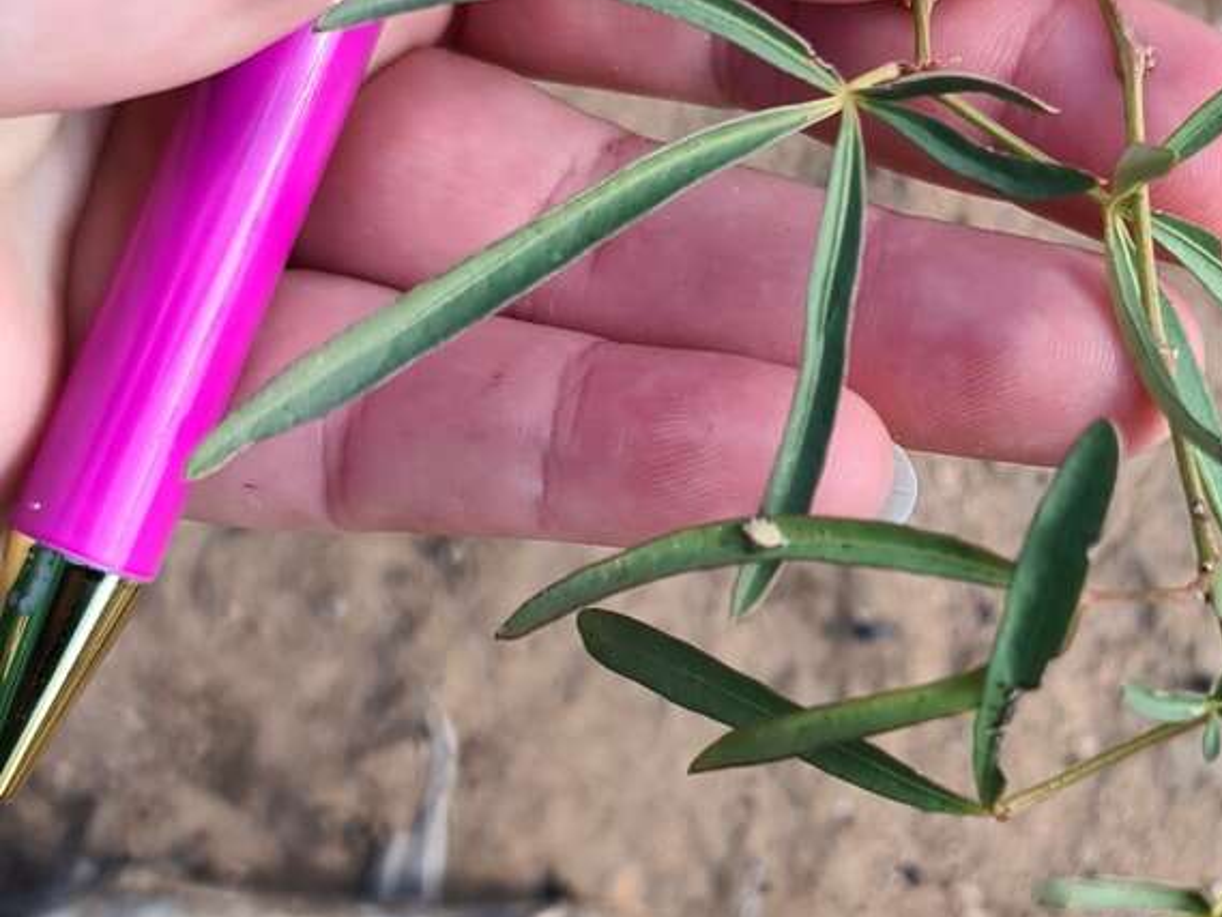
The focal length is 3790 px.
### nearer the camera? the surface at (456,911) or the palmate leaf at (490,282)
The palmate leaf at (490,282) is in front.

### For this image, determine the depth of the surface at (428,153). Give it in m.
It's about 0.307 m away.

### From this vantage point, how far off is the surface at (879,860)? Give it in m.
Its depth is about 0.342 m.

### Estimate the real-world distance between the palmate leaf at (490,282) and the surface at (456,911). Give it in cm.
12.1 cm or so.

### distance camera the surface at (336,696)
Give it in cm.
35.1 cm.

